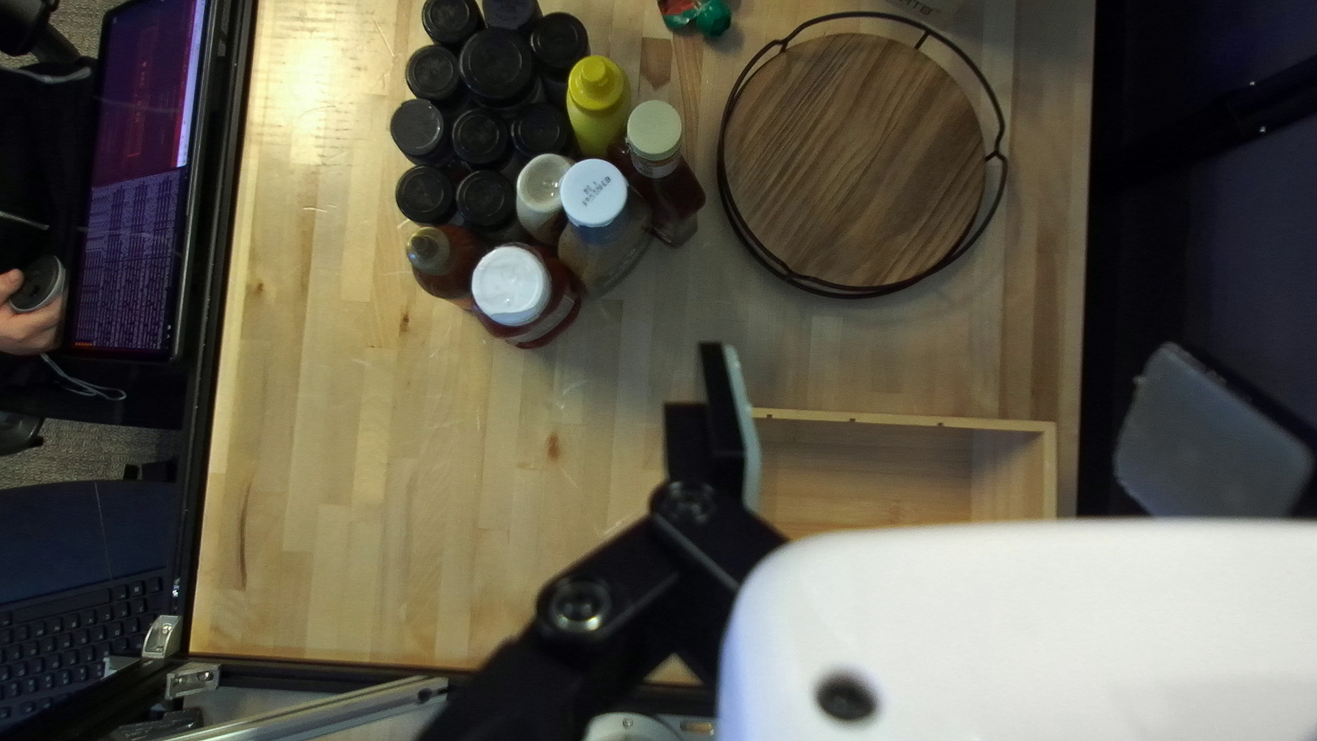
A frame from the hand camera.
In m, what is the displacement from the camera's optical center to the laptop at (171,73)? Use the axes x right, y down, z forward. -> (-0.438, -0.265, 0.666)
Tell me the coordinates of the white lid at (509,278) in the camera's frame of reference, where the axes are x right, y down, z forward, in m. -> (-0.092, -0.055, 0.494)
The camera defines the axes x right, y down, z forward. What's the position of the yellow bottle relative to it in m? -> (-0.033, -0.193, 0.499)
